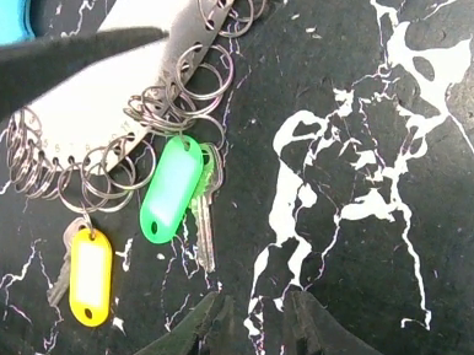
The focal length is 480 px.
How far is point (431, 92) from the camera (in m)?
0.16
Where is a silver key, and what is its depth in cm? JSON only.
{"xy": [59, 289], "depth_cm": 24.2}
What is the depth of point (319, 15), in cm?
17.0
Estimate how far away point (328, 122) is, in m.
0.17
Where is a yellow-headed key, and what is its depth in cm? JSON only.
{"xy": [91, 251], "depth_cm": 22.4}
